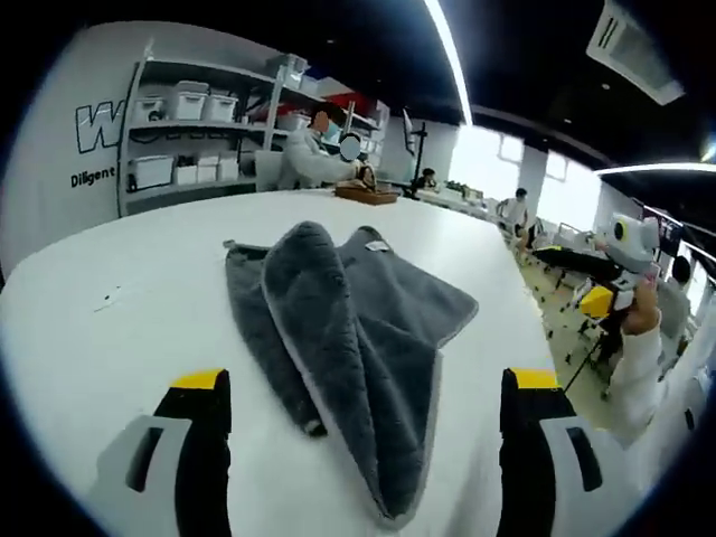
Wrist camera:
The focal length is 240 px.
the grey towel at x=347, y=336 camera distance: 184 millimeters.
the small white label at x=376, y=245 camera distance: 523 millimeters.
the point at x=368, y=332 camera distance: 244 millimeters.
the point at x=357, y=119 camera distance: 3462 millimeters.
the wooden tray at x=365, y=194 camera distance: 1201 millimeters.
the point at x=231, y=363 camera distance: 191 millimeters.
the point at x=260, y=158 depth from viewpoint: 1394 millimeters.
